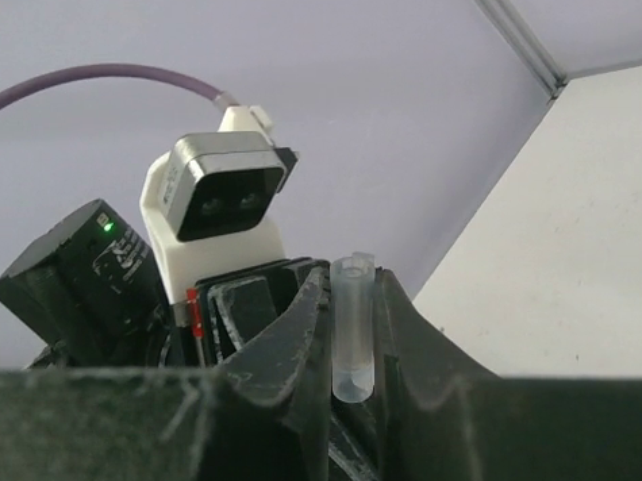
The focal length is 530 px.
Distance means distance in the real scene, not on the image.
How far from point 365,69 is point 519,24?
0.281 meters

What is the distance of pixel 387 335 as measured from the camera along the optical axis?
0.098 m

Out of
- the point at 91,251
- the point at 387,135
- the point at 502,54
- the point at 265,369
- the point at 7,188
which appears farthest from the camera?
the point at 502,54

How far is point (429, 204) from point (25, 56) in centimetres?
57.6

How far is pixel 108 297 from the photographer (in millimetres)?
265

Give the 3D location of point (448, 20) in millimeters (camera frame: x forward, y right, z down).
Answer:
(801, 200, -346)

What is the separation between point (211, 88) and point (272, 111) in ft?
1.540

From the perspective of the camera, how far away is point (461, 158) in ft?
2.756

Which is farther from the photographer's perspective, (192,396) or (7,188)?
(7,188)

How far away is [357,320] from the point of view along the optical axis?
141 mm

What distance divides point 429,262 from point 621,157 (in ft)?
1.085

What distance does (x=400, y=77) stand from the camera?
2.578 ft

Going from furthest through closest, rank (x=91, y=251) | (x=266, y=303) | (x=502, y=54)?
(x=502, y=54) → (x=91, y=251) → (x=266, y=303)

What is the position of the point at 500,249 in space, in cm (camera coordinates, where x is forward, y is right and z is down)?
(67.3, 23.5, 1.1)

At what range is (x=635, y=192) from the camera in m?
0.554

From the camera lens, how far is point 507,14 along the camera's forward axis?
81.2cm

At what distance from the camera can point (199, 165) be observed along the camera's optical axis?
19.9 centimetres

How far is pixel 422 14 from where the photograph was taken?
785 millimetres

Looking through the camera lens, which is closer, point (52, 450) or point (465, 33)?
point (52, 450)

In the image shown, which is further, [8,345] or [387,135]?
[387,135]

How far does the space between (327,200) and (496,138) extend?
12.55 inches

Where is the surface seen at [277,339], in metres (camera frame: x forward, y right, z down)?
(0.096, -0.008, 0.018)

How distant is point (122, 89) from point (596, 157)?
602mm
